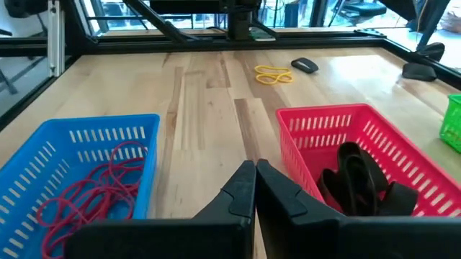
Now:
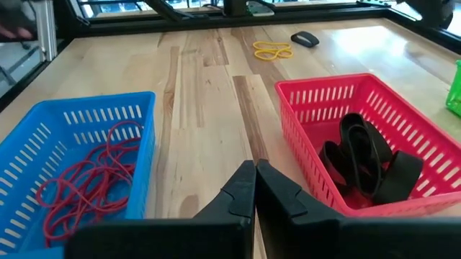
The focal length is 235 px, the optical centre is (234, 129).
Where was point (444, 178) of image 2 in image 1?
[439, 211]
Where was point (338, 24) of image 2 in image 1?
[337, 52]
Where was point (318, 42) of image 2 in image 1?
[317, 68]
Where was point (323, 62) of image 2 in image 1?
[322, 88]
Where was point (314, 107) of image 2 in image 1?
[312, 134]
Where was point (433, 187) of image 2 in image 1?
hidden
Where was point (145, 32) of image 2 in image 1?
[150, 52]
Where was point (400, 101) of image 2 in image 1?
[394, 132]
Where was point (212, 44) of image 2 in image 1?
[215, 66]
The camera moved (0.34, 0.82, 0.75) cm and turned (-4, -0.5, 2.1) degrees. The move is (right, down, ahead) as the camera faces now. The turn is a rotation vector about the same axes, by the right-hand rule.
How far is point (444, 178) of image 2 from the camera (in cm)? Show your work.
In image 1: (439, 211)
Lens distortion: small
Corrected for the turn = (439, 211) rotated by (4, 0.5, -2.1) degrees = (441, 186)
Shift in y = 186 - 178 = 8 px, too small to triangulate
Estimated depth ≈ 18.1 cm
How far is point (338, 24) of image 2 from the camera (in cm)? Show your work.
In image 1: (337, 52)
Lens distortion: small
Corrected for the turn = (337, 52) rotated by (4, 0.5, -2.1) degrees = (339, 29)
Shift in y = 29 - 24 = 5 px, too small to triangulate
Estimated depth ≈ 53.7 cm
